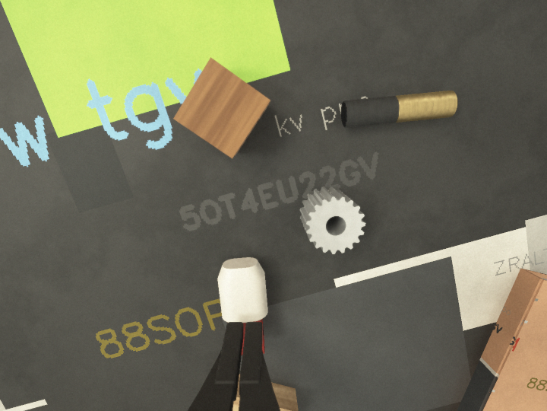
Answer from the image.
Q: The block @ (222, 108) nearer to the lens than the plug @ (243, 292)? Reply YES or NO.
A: YES
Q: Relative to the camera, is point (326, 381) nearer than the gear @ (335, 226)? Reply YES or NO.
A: NO
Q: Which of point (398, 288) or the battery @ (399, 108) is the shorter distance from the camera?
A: battery @ (399, 108)
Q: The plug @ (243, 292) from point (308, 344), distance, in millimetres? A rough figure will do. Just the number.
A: 50
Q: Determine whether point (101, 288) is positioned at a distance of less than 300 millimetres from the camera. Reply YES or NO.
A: YES
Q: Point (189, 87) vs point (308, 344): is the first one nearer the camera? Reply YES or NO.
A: YES
